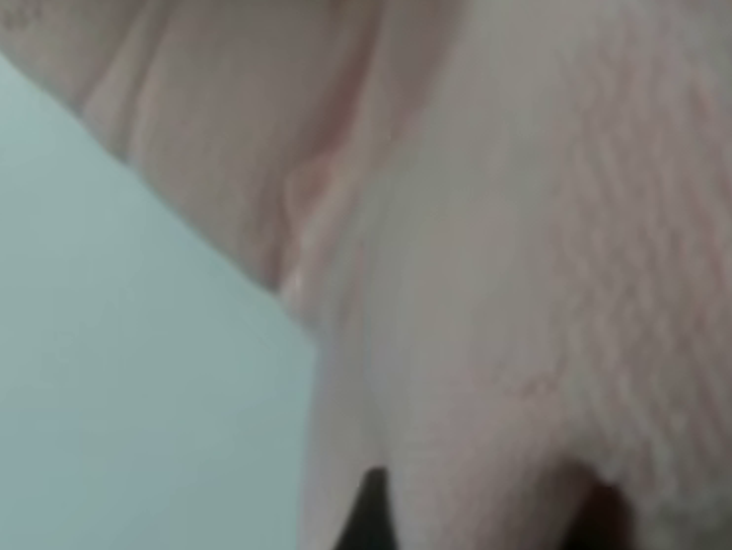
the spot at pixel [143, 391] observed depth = 24 cm
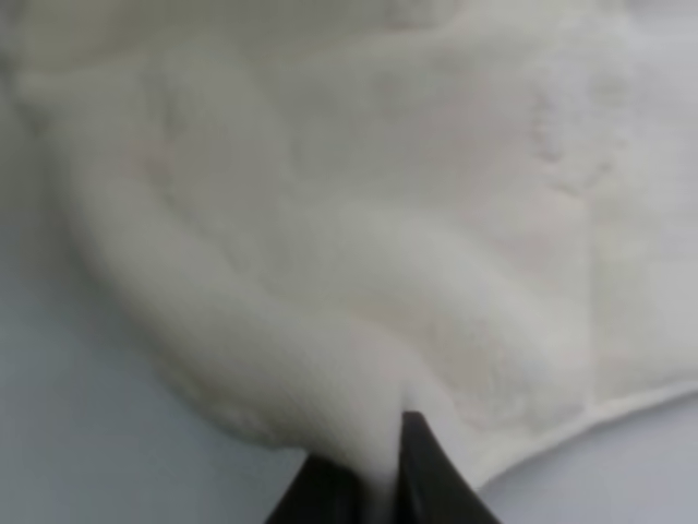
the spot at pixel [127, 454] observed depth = 16 cm
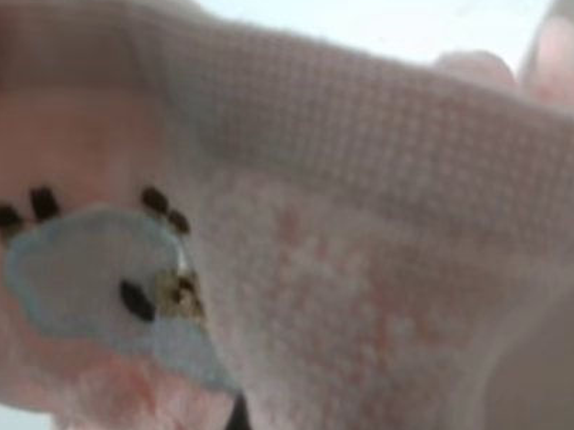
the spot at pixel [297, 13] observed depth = 30 cm
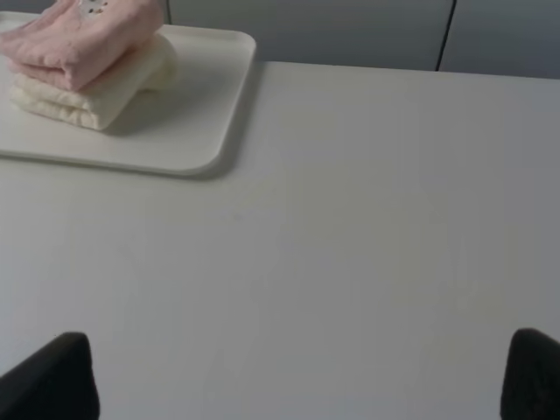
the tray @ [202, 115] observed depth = 59 cm
